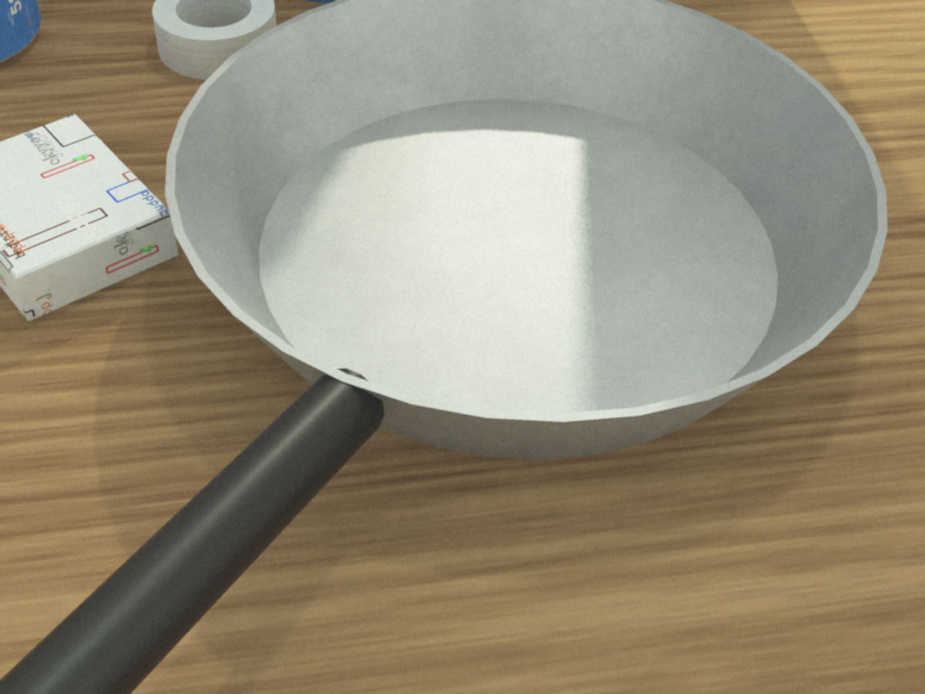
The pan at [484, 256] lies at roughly 0.45 metres from the camera.
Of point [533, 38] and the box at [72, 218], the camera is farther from point [533, 38].
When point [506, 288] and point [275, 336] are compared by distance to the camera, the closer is point [275, 336].
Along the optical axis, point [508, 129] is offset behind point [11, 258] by 0.09 metres.
